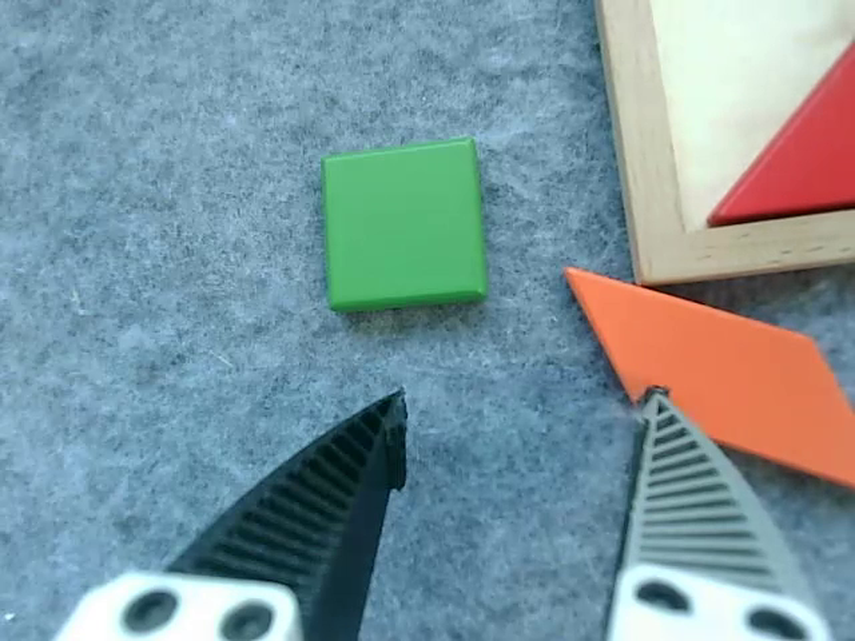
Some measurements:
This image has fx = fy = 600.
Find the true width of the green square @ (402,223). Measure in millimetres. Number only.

34

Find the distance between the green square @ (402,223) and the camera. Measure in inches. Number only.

5.1

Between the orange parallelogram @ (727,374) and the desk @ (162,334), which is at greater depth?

desk

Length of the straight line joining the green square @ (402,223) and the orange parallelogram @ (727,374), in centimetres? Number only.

7.1

